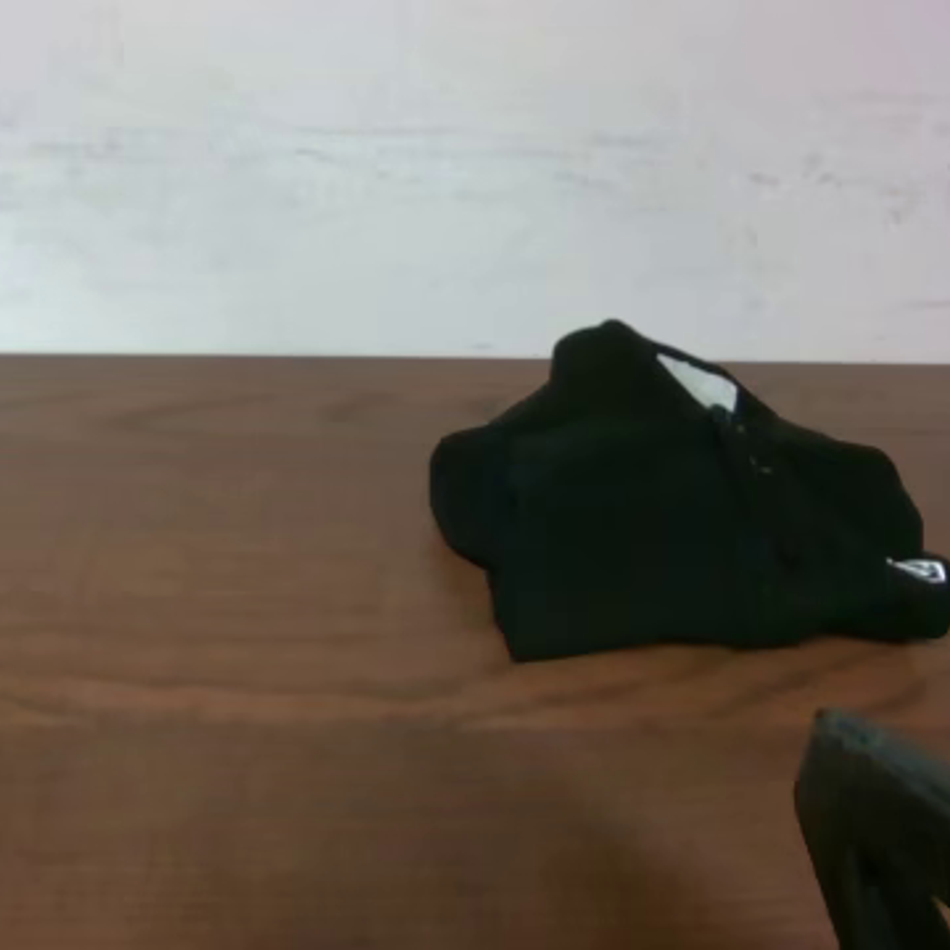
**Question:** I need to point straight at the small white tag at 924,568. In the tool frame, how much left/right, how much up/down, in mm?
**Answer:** The sideways and vertical offset from the gripper's axis to the small white tag at 924,568 is 223 mm right and 107 mm down.

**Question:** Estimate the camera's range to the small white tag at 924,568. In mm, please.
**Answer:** 343 mm, roughly.

